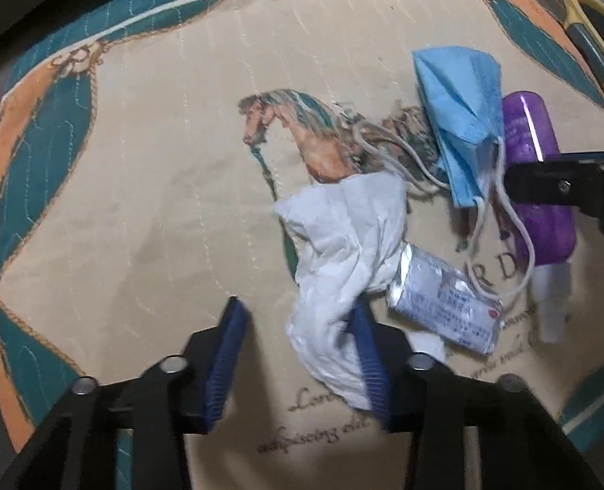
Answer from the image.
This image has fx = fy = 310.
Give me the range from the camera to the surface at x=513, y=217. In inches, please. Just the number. 4.8
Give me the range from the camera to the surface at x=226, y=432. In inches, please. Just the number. 4.5
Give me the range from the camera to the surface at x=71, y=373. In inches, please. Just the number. 4.5
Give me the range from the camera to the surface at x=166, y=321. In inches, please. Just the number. 4.8
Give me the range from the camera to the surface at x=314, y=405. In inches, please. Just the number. 4.6
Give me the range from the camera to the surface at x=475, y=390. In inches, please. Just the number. 2.8
